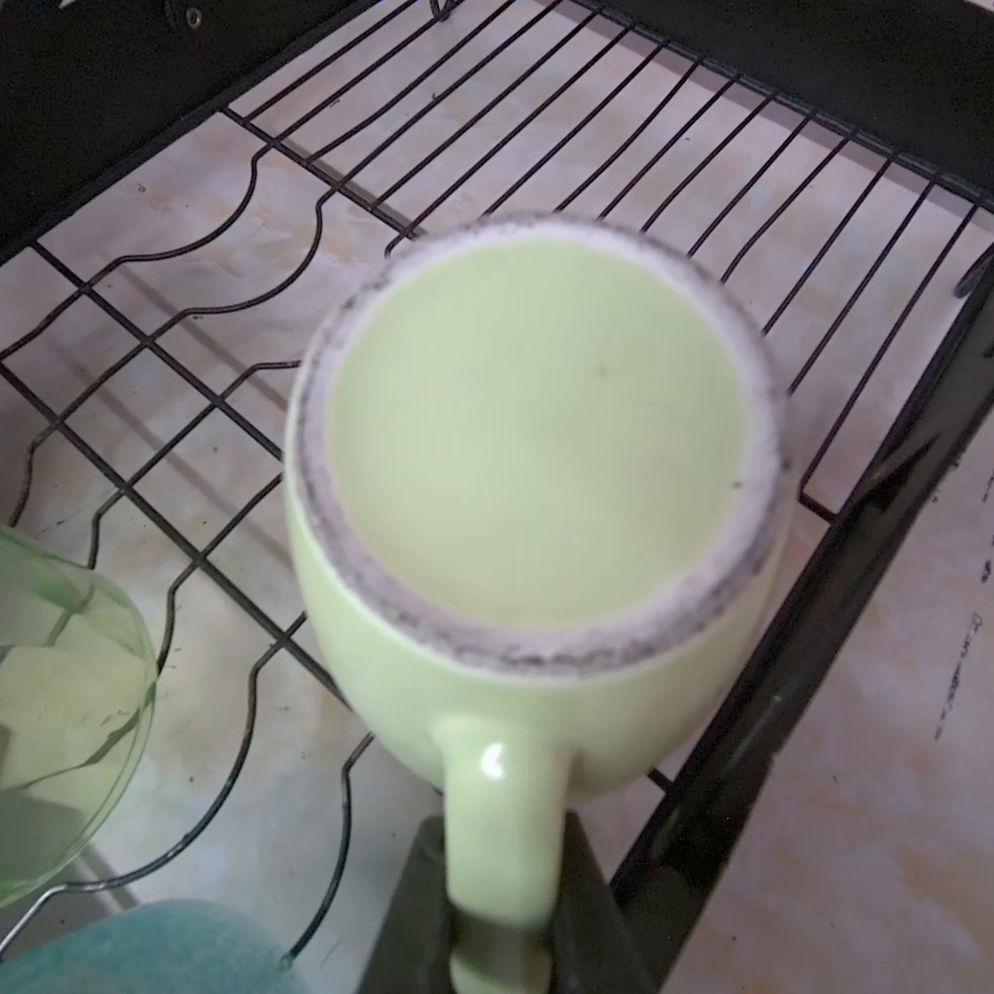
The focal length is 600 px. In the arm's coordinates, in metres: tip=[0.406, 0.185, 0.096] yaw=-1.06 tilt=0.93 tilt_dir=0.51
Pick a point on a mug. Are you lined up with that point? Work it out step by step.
Mug: pixel (538, 489)
Where the gripper would land, going straight down: (492, 867)
Error right in the picture ≈ 0.005 m
Error up in the picture ≈ 0.036 m
Picture right, in the arm's axes = (cos(yaw), sin(yaw)) = (cos(-1.06), sin(-1.06)) = (0.489, -0.872)
Picture up, in the arm's axes = (-sin(yaw), cos(yaw)) = (0.872, 0.489)
Move = error right × picture right + error up × picture up = 0.005 × (0.489, -0.872) + 0.036 × (0.872, 0.489) = (0.034, 0.013) m
Target = tip + move = (0.406, 0.185) + (0.034, 0.013) = (0.440, 0.198) m
Length of the move = √(0.034² + 0.013²) = 0.036 m
Lined up (within 0.02 m)? 0.036 ≥ 0.02, so no
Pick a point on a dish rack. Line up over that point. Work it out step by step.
Dish rack: pixel (913, 136)
Where the gripper would land, going straight down: (492, 867)
Error right in the picture ≈ 0.160 m
Error up in the picture ≈ 0.226 m
Picture right, in the arm's axes = (cos(yaw), sin(yaw)) = (cos(-1.06), sin(-1.06)) = (0.489, -0.872)
Picture up, in the arm's axes = (-sin(yaw), cos(yaw)) = (0.872, 0.489)
Move = error right × picture right + error up × picture up = 0.160 × (0.489, -0.872) + 0.226 × (0.872, 0.489) = (0.275, -0.029) m
Target = tip + move = (0.406, 0.185) + (0.275, -0.029) = (0.681, 0.156) m
Length of the move = √(0.275² + (-0.029)²) = 0.277 m
Lined up before the move (within 0.02 m)? 0.277 ≥ 0.02, so no
